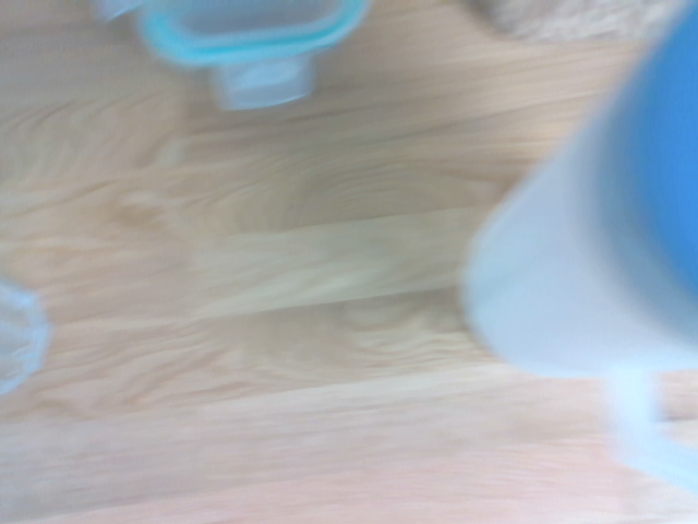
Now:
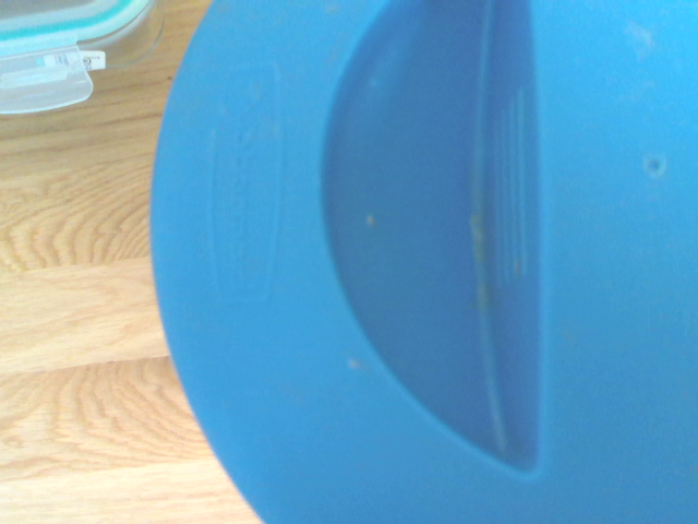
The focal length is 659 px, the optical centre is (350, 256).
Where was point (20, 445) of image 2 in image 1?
[222, 373]
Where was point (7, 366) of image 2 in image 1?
[211, 309]
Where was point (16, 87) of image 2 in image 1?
[247, 87]
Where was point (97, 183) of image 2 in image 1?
[281, 168]
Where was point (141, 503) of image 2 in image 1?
[321, 420]
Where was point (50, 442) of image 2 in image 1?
[247, 370]
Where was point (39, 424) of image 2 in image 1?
[238, 355]
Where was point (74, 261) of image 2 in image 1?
[266, 228]
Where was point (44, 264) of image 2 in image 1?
[239, 230]
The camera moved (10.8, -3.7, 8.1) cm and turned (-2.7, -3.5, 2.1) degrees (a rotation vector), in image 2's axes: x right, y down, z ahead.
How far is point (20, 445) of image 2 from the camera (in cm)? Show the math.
In image 1: (222, 373)
Lens distortion: small
Corrected for the turn = (222, 373) rotated by (2.7, 3.5, -2.1) degrees = (268, 344)
Shift in x = 268 - 20 = 248 px
Pixels from centre = 268 - 350 = -82 px
Depth = (focal length × move right - pixels from centre × move ahead) / shift = (659 × 10.8 - (-82) × 8.1) / 248 = (7117.2 - (-664.2)) / 248 = 7781.4 / 248 = 31.4 cm
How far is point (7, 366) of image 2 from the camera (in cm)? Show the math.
In image 1: (211, 309)
Lens distortion: small
Corrected for the turn = (211, 309) rotated by (2.7, 3.5, -2.1) degrees = (254, 282)
Shift in x = 254 - 7 = 247 px
Pixels from centre = 254 - 350 = -96 px
Depth = (focal length × move right - pixels from centre × move ahead) / shift = (659 × 10.8 - (-96) × 8.1) / 247 = (7117.2 - (-777.6)) / 247 = 7894.8 / 247 = 32.0 cm
